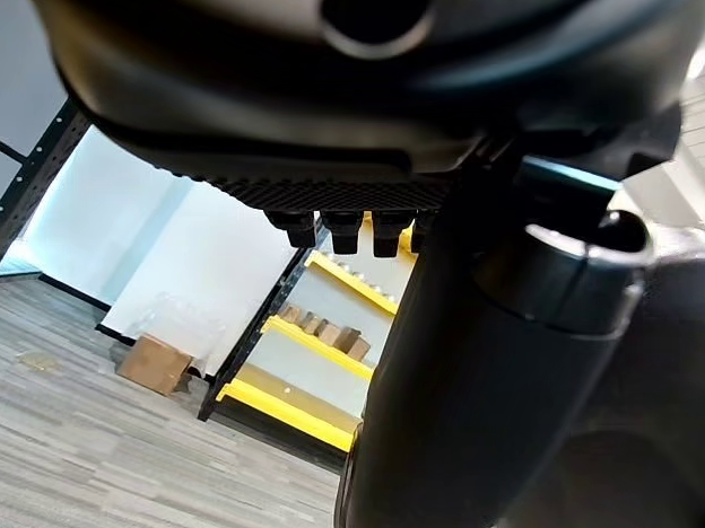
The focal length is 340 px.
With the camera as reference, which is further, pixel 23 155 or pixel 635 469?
pixel 23 155

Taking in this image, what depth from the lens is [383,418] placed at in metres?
0.089

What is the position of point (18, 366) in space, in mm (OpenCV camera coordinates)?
(-1098, 337, 1141)

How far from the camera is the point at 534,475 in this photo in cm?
7.7

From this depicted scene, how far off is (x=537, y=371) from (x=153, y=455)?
4.534 feet

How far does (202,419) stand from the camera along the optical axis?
1.433 m

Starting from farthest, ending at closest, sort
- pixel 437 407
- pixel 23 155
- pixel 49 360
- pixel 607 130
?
pixel 49 360, pixel 23 155, pixel 437 407, pixel 607 130

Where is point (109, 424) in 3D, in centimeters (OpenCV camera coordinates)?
(-79.4, 52.6, 112.4)

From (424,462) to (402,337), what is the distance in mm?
32

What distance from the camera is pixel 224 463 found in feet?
4.133

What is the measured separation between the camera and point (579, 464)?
100 millimetres

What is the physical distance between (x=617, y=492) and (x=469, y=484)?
5.6 cm

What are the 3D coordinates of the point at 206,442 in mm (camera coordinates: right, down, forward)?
(-564, 690, 1313)

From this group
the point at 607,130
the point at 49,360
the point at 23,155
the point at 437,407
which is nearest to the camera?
the point at 607,130

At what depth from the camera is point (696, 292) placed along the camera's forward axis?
9.0 centimetres

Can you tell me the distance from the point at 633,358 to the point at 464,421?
0.058 metres

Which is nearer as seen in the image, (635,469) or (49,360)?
(635,469)

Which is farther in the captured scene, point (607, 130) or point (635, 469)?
point (635, 469)

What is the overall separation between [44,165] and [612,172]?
0.804 metres

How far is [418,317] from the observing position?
0.080m

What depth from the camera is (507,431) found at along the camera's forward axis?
0.073 m

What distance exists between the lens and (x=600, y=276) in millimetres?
58

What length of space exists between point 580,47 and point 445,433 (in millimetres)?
77
